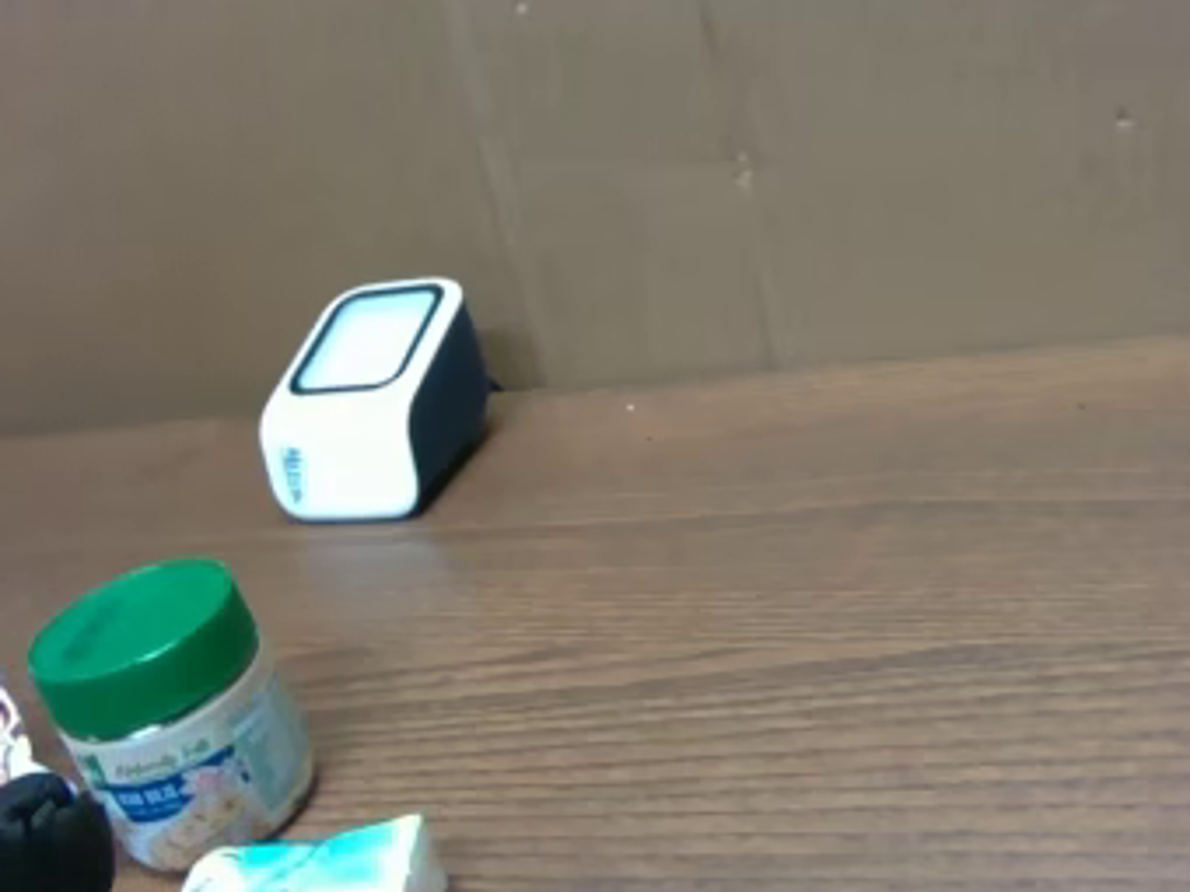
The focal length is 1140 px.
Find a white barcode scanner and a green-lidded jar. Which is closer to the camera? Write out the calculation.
White barcode scanner: pixel (369, 428), depth: about 56.1 cm
Green-lidded jar: pixel (176, 711), depth: about 34.9 cm
Comparison: 34.9 < 56.1
Closer to the camera: green-lidded jar
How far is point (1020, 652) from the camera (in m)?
0.390
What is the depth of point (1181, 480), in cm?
46.4
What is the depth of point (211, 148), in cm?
69.8
